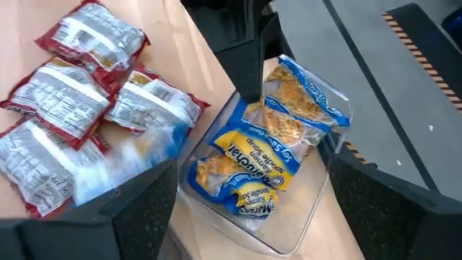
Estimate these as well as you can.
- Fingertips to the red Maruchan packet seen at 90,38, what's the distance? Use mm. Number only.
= 358
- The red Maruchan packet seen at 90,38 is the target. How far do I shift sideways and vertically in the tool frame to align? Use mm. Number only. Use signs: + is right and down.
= [-220, -61]
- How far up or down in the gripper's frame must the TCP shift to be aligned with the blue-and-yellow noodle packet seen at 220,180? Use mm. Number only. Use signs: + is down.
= 103
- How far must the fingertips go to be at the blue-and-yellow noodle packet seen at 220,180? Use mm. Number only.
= 184
